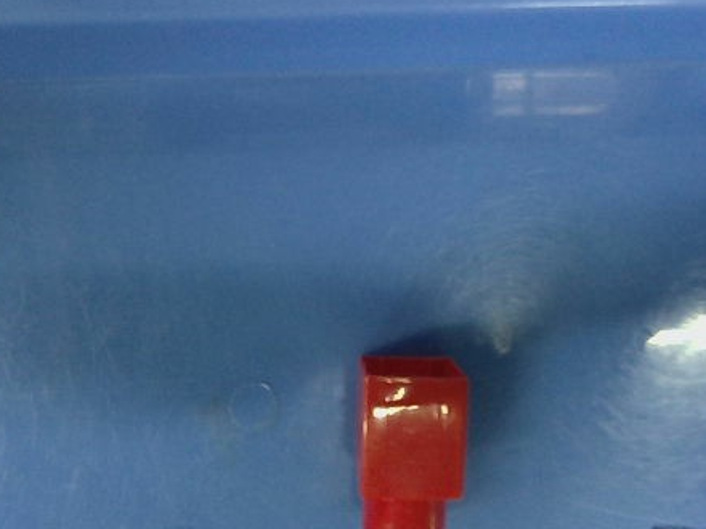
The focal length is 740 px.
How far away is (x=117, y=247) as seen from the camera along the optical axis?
241mm

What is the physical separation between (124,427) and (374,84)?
0.455ft

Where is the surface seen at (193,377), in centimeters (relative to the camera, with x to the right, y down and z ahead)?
(-5.2, 3.7, 24.4)

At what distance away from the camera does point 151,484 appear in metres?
0.246

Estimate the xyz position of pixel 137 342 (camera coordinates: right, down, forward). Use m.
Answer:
(-0.070, 0.025, 0.243)

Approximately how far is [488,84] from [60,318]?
0.158 metres

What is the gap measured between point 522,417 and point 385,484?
0.195 feet

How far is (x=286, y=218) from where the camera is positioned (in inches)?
9.55

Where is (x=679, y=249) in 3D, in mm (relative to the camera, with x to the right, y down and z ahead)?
(111, -5, 249)

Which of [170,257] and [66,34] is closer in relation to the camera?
[66,34]

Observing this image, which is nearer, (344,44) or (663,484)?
(344,44)

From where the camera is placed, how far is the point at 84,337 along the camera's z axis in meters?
0.242

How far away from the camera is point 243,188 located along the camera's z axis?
241mm

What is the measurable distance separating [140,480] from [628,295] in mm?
174

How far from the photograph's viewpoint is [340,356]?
247 millimetres

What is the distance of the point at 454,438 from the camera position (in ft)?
0.711

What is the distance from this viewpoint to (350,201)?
24.3cm

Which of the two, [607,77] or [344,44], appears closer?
[344,44]

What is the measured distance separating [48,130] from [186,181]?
0.150 feet

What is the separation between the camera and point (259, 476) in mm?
248

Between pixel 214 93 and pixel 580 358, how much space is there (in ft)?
0.490
